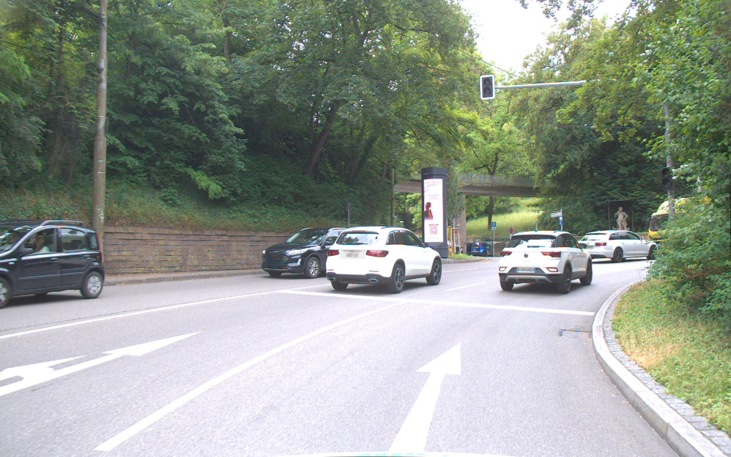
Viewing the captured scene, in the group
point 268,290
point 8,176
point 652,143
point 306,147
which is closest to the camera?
point 652,143

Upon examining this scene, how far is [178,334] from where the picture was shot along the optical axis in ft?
28.8

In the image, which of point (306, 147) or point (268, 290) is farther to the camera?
point (306, 147)

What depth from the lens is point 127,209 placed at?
21426 millimetres

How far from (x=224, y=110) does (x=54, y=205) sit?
7357 millimetres

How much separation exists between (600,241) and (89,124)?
21.7 metres

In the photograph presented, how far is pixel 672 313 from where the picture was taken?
906cm

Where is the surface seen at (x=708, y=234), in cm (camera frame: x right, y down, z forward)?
(396, 11, 723)

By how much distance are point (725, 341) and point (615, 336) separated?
2445 millimetres

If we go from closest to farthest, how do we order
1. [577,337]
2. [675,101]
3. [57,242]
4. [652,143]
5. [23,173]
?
1. [675,101]
2. [652,143]
3. [577,337]
4. [57,242]
5. [23,173]

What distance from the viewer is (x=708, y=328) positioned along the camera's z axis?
7.18 metres

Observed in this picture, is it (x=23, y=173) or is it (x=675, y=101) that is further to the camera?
(x=23, y=173)

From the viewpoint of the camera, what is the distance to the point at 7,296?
10932 millimetres

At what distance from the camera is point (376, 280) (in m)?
14.8

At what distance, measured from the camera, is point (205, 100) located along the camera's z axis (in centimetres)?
2531

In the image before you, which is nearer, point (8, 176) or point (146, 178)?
point (8, 176)

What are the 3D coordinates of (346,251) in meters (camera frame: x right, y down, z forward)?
(-0.62, 0.63, 15.08)

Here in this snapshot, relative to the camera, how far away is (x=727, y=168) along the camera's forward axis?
672 centimetres

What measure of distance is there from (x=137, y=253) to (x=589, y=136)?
40547 mm

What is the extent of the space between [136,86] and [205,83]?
2549mm

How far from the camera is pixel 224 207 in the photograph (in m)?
26.1

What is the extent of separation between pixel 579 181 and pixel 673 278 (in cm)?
5011

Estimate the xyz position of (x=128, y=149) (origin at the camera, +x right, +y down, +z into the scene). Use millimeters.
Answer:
(-9257, -2737, 23387)
